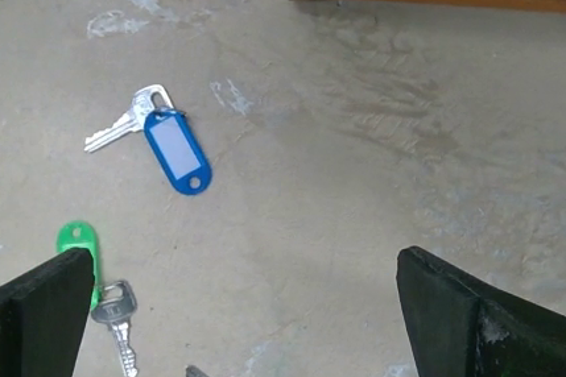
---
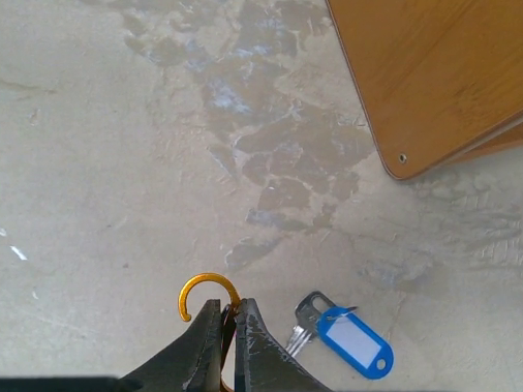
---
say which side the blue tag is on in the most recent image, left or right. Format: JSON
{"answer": "right"}
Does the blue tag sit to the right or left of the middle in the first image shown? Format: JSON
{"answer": "left"}
